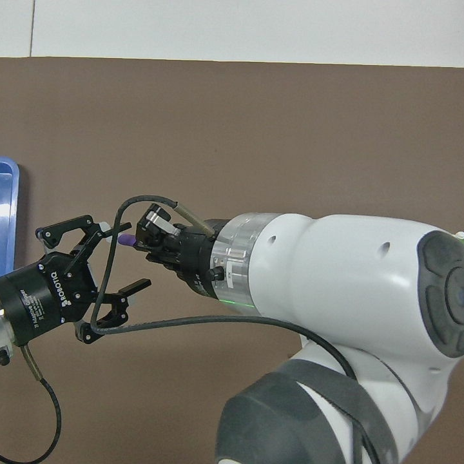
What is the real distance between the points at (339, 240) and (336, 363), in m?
0.082
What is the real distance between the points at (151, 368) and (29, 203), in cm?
40.6
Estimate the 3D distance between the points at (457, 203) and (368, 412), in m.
0.763
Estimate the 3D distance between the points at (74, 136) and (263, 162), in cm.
39.1
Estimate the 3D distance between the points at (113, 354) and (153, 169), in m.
0.372
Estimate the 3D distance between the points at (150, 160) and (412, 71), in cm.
58.3
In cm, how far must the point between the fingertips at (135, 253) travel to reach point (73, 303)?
10.1
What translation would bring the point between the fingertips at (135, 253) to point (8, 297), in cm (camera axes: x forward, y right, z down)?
-12.2, -10.5, 3.8
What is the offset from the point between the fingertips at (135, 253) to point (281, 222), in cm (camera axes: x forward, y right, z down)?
-23.4, 15.1, -3.4
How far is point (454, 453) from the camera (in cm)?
82.4
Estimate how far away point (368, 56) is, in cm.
94.1
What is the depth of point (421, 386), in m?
0.279
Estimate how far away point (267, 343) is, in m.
0.852
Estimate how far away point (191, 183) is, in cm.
89.5
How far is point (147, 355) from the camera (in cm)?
84.7
